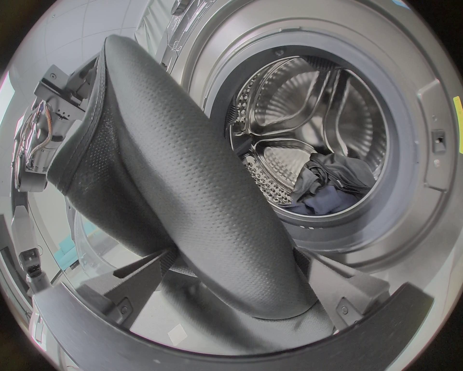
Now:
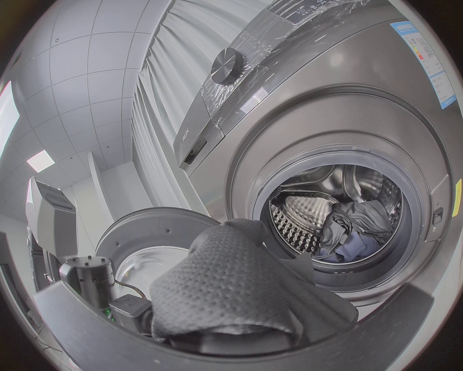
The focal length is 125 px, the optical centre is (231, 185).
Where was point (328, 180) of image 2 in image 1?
[309, 130]
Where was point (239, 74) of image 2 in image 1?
[188, 4]
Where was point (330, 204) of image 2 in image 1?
[309, 156]
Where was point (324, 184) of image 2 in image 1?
[305, 136]
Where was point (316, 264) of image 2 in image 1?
[281, 212]
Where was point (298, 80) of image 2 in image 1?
out of view
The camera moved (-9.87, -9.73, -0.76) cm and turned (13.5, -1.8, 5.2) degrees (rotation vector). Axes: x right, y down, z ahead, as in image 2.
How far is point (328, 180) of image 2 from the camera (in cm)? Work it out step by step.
Same point in image 1: (309, 130)
Lens distortion: too large to triangulate
Depth ≈ 35.7 cm
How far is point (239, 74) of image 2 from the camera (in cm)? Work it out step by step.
Same point in image 1: (188, 4)
Lens distortion: too large to triangulate
Depth ≈ 13.8 cm
